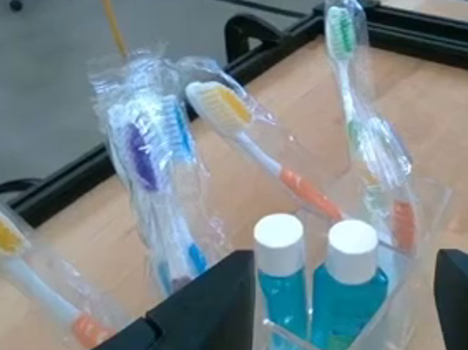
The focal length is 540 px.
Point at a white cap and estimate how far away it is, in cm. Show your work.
Location: (279, 228)
Opposite edges: (279, 214), (279, 276)
Span in the image = 276 - 214 = 62 px
Actual span: about 2.8 cm
Distance = focal length * actual span / span in the image = 540 * 2.8 / 62 = 24.4 cm
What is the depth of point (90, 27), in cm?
281.8
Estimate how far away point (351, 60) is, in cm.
29.5
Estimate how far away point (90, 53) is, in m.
2.57
